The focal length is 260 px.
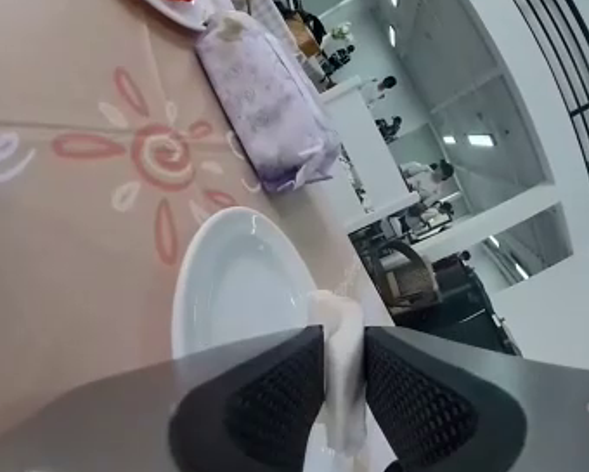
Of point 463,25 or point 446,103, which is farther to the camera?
point 446,103

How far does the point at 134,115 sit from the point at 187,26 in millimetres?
124

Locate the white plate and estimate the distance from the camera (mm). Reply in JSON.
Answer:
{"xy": [226, 281], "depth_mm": 135}

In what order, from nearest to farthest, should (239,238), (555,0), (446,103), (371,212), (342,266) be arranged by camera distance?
1. (239,238)
2. (342,266)
3. (371,212)
4. (555,0)
5. (446,103)

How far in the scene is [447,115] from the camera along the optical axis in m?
3.413

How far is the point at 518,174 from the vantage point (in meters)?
2.527

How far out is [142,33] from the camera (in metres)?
0.144

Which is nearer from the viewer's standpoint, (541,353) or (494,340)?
(494,340)

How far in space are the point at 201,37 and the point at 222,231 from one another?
0.579 ft

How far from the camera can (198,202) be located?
0.491ft

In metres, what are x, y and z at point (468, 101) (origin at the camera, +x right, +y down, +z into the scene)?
(2.379, -1.855, 2.820)

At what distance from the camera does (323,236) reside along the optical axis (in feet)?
0.925

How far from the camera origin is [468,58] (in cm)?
234.8

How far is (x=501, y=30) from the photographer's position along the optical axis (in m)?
1.580

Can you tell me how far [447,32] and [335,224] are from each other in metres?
3.861

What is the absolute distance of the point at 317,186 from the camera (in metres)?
0.336

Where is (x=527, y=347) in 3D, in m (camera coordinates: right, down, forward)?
(2.032, 1.109, 1.745)

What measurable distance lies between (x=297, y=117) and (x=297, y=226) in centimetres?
9.8
